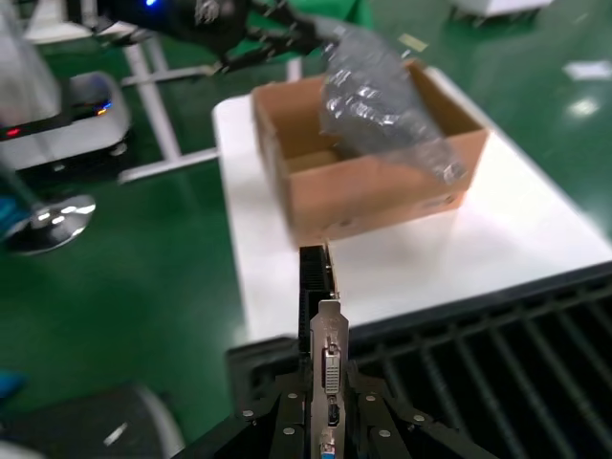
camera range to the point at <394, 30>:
292.5 centimetres
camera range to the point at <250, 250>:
63.0 centimetres
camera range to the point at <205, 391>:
116.3 centimetres
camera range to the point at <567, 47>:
264.3 centimetres
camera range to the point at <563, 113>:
212.3 centimetres
